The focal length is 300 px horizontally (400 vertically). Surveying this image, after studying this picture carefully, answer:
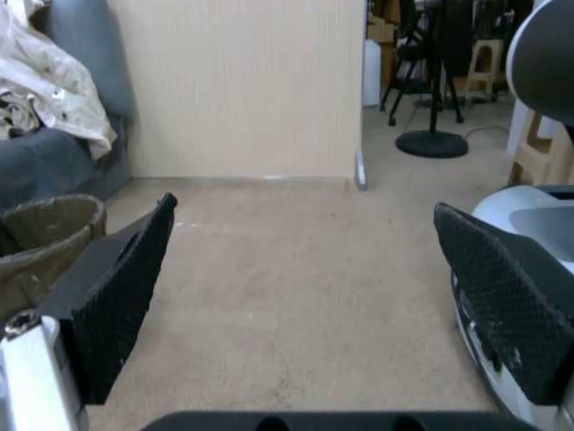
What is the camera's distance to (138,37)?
1.38 m

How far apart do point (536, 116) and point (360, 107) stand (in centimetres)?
70.7

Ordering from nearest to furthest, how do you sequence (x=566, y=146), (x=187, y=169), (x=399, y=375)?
(x=399, y=375), (x=566, y=146), (x=187, y=169)

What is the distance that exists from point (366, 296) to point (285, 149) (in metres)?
0.80

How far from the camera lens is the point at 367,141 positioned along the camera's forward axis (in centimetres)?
195.1

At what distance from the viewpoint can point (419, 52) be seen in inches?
90.38

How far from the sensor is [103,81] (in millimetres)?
1323

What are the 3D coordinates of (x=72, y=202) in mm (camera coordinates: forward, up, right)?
(695, 22, -495)

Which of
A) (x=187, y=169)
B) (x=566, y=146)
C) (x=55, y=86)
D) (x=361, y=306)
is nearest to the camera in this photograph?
(x=361, y=306)

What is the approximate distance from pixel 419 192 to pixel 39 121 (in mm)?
1533

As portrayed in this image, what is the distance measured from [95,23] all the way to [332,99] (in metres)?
1.04

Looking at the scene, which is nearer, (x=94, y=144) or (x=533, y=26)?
(x=533, y=26)

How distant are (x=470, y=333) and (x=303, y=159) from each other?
3.273 ft

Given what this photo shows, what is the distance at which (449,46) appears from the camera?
1.95m

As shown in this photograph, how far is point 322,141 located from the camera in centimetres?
142.7

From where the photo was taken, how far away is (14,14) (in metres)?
1.19

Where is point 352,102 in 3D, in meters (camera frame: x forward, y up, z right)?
(1.368, 0.376, 0.291)

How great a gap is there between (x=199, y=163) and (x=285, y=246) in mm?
715

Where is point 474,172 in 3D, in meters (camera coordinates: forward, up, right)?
(1.459, 0.152, 0.894)

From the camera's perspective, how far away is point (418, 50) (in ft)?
7.54

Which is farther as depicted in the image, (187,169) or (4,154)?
(187,169)

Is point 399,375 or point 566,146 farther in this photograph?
point 566,146

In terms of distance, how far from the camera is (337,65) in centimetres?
133.0
